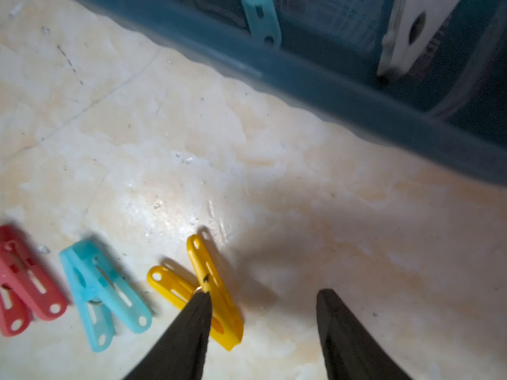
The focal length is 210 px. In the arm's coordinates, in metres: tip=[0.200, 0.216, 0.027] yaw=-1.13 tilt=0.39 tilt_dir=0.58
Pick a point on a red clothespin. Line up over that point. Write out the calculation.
Red clothespin: pixel (9, 269)
Going straight down, the gripper lands at: (263, 284)
Offset right in the picture: about -0.131 m
Offset up in the picture: about 0.009 m
Picture right, in the arm's axes = (cos(yaw), sin(yaw)) = (cos(-1.13), sin(-1.13)) = (0.427, -0.904)
Picture up, in the arm's axes = (-sin(yaw), cos(yaw)) = (0.904, 0.427)
Move = offset right * picture right + offset up * picture up = -0.131 * (0.427, -0.904) + 0.009 * (0.904, 0.427) = (-0.048, 0.122) m
Goal = tip + move = (0.200, 0.216) + (-0.048, 0.122) = (0.152, 0.338) m
Length of the move = sqrt((-0.048)^2 + 0.122^2) = 0.131 m
Lined up to begin with (within 0.02 m)? 0.131 >= 0.02, so no
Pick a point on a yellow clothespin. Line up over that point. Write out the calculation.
Yellow clothespin: pixel (176, 289)
Going straight down, the gripper lands at: (263, 284)
Offset right in the picture: about -0.045 m
Offset up in the picture: about 0.000 m
Picture right, in the arm's axes = (cos(yaw), sin(yaw)) = (cos(-1.13), sin(-1.13)) = (0.427, -0.904)
Picture up, in the arm's axes = (-sin(yaw), cos(yaw)) = (0.904, 0.427)
Move = offset right * picture right + offset up * picture up = -0.045 * (0.427, -0.904) + 0.000 * (0.904, 0.427) = (-0.019, 0.041) m
Goal = tip + move = (0.200, 0.216) + (-0.019, 0.041) = (0.181, 0.257) m
Length of the move = sqrt((-0.019)^2 + 0.041^2) = 0.045 m
Lined up to begin with (within 0.02 m)? 0.045 >= 0.02, so no
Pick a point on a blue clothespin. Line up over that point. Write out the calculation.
Blue clothespin: pixel (102, 292)
Going straight down, the gripper lands at: (263, 284)
Offset right in the picture: about -0.082 m
Offset up in the picture: about -0.001 m
Picture right, in the arm's axes = (cos(yaw), sin(yaw)) = (cos(-1.13), sin(-1.13)) = (0.427, -0.904)
Picture up, in the arm's axes = (-sin(yaw), cos(yaw)) = (0.904, 0.427)
Move = offset right * picture right + offset up * picture up = -0.082 * (0.427, -0.904) + (-0.001) * (0.904, 0.427) = (-0.036, 0.074) m
Goal = tip + move = (0.200, 0.216) + (-0.036, 0.074) = (0.164, 0.290) m
Length of the move = sqrt((-0.036)^2 + 0.074^2) = 0.082 m
Lined up to begin with (within 0.02 m)? 0.082 >= 0.02, so no
